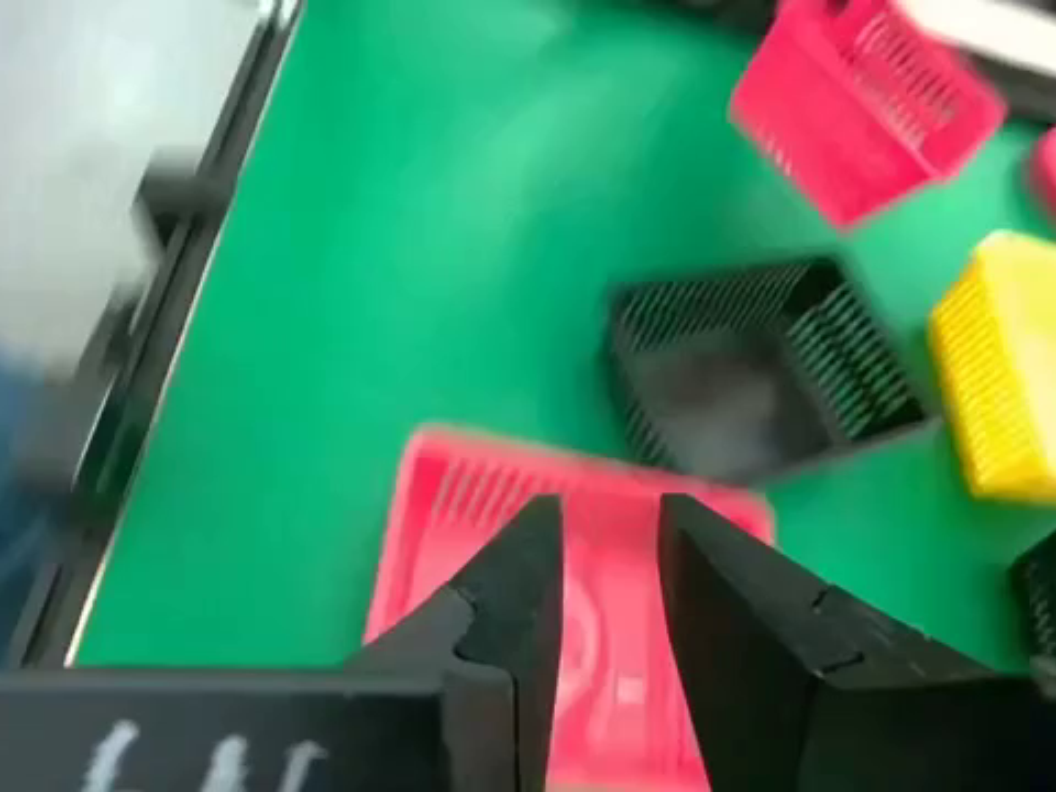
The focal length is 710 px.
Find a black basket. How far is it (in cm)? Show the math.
Position in the image: (764, 386)
Edges: (754, 269), (784, 472)
Span in pixels = sqrt((784 - 754)**2 + (472 - 269)**2) = 205 px
True span ~ 10.8 cm
Distance = focal length * true span / span in pixels = 710 * 10.8 / 205 = 37.4 cm
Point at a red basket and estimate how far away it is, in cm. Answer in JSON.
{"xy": [867, 111], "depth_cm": 36.2}
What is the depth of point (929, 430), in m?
0.350
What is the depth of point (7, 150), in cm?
126.3
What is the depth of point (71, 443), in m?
0.248
